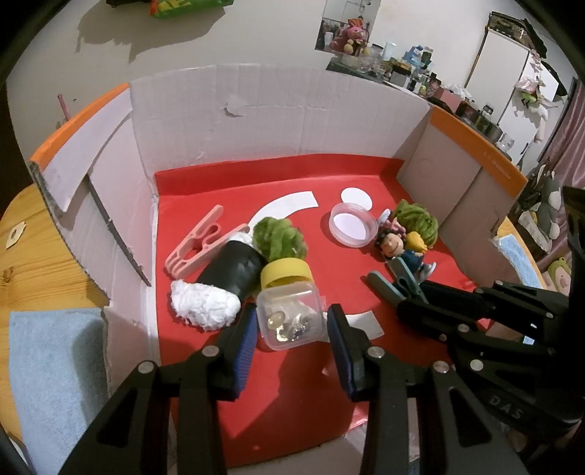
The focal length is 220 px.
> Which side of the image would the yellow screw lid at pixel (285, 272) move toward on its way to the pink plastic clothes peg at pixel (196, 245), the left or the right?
Left.
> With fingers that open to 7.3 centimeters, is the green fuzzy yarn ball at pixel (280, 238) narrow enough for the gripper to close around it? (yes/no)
Yes.
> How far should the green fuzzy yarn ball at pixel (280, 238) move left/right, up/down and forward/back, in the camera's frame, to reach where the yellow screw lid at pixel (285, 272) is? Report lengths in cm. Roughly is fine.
Right 0 centimeters / down 2 centimeters / back 1 centimeter.
